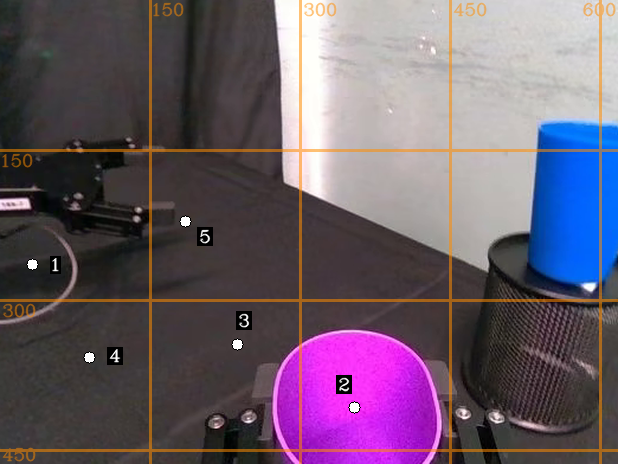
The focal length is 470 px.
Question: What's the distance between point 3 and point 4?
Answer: 10.8 centimeters.

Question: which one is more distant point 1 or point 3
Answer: Point 1.

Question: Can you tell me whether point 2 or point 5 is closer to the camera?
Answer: Point 2.

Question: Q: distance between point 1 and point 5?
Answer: 17.2 centimeters.

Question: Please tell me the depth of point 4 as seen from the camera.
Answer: 34.4 centimeters.

